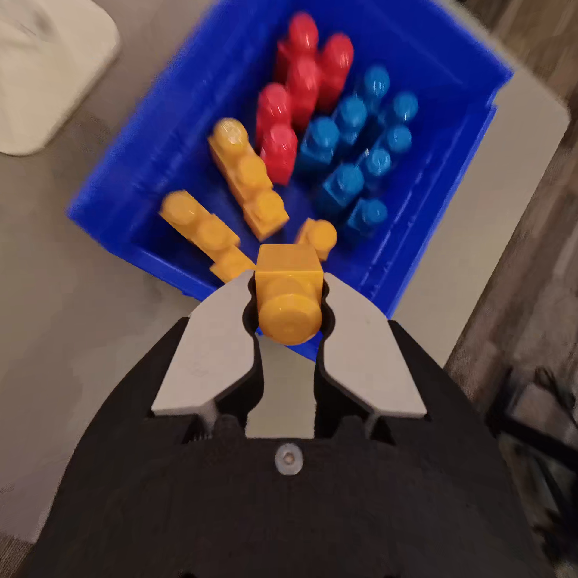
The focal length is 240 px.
estimated depth of point (42,200)	22.8 cm
depth reading for point (116,202)	16.3 cm
farther of point (97,338) and point (263,253)	Point (97,338)
point (42,200) to point (309,391) straight line	32.7 cm
depth margin point (461,233) over point (254,413)	4.7 cm
point (309,391) z distance from camera	27.4 cm
d(point (254,413), point (116,202))	23.1 cm
